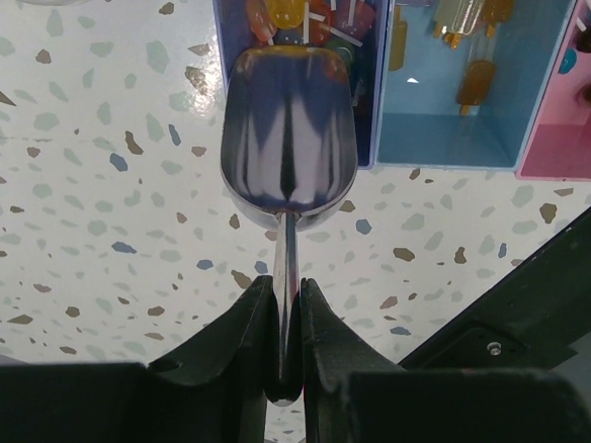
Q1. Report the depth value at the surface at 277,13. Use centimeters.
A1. 20.9 cm

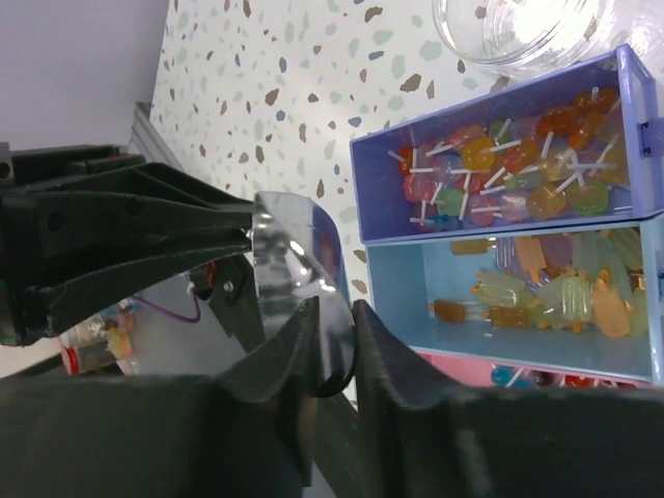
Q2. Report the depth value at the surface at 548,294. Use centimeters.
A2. 26.6 cm

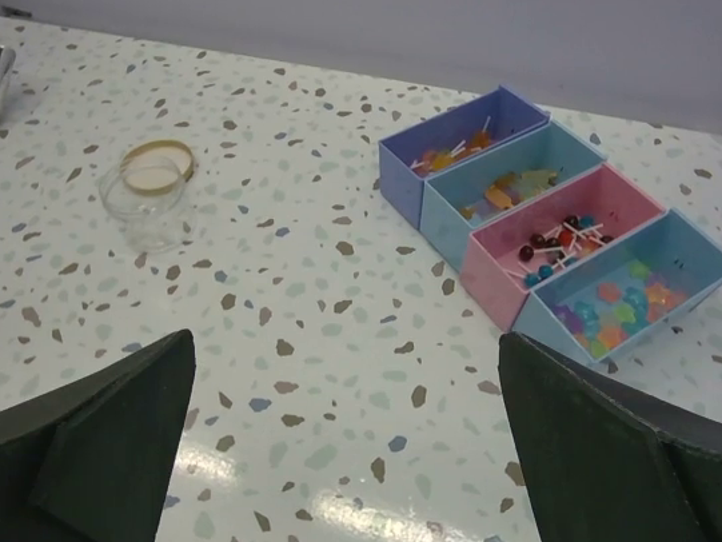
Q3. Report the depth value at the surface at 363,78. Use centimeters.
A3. 72.6 cm

